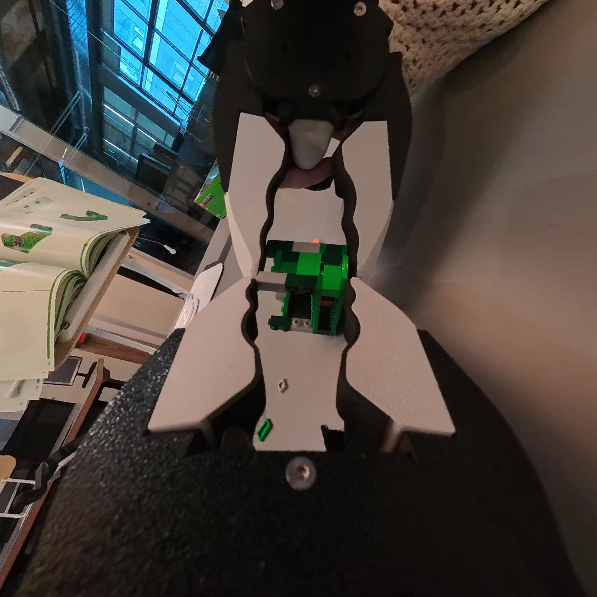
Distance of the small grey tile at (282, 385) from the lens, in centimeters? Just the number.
20.5
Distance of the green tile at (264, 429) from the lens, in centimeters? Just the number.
19.8
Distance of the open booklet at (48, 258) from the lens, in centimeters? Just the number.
35.3
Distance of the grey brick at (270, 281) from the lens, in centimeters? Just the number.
13.6
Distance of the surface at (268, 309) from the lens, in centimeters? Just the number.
28.0
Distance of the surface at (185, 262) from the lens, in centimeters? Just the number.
390.6
